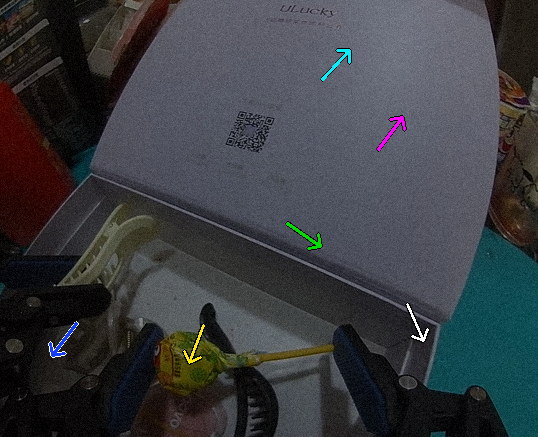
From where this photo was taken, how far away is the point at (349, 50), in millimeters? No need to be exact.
111 mm

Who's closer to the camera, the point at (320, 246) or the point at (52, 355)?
The point at (320, 246)

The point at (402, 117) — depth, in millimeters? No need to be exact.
101 mm

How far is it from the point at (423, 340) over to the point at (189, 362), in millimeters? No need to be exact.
97 mm

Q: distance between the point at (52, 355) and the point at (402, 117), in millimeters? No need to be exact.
257 mm

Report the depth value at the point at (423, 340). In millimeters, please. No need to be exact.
92 mm

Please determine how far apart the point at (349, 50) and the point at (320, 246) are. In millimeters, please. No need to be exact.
99 mm

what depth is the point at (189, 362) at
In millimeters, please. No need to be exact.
83 mm

